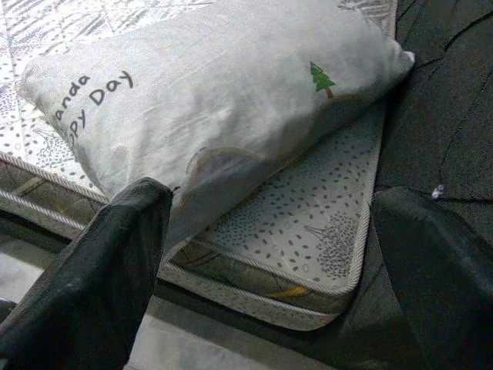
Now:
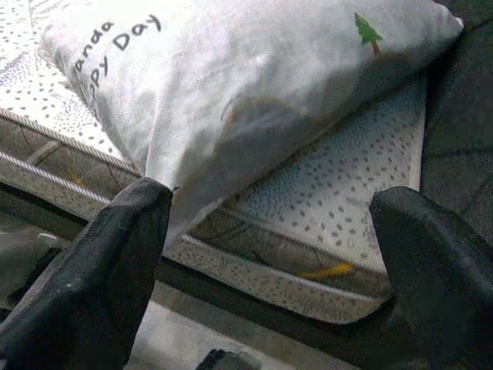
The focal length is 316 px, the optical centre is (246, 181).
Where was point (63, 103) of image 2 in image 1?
[45, 139]
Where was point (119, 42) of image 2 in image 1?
[95, 96]
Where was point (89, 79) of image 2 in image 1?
[69, 129]
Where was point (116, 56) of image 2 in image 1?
[93, 110]
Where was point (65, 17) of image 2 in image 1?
[45, 65]
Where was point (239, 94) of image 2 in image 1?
[203, 147]
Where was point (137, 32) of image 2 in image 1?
[111, 88]
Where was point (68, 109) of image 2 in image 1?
[49, 145]
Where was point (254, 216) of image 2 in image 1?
[222, 246]
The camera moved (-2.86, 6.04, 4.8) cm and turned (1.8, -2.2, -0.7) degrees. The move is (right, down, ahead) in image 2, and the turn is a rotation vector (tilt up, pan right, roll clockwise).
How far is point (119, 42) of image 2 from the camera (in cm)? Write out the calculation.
In image 1: (95, 96)
Lens distortion: small
With the camera's turn undone = (95, 96) rotated by (-1.8, 2.2, 0.7) degrees = (112, 106)
Shift in y = 106 − 42 = 64 px
Pixels from centre = 106 − 181 = -75 px
Depth = (focal length × move down − pixels from centre × move ahead) / shift = (316 × 6.04 − (-75) × 4.8) / 64 = (1908.64 − (-360)) / 64 = 2268.64 / 64 = 35.4 cm
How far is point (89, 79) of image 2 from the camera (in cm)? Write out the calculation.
In image 1: (69, 129)
Lens distortion: small
With the camera's turn undone = (69, 129) rotated by (-1.8, 2.2, 0.7) degrees = (86, 138)
Shift in y = 138 − 79 = 59 px
Pixels from centre = 138 − 181 = -43 px
Depth = (focal length × move down − pixels from centre × move ahead) / shift = (316 × 6.04 − (-43) × 4.8) / 59 = (1908.64 − (-206.4)) / 59 = 2115.04 / 59 = 35.8 cm
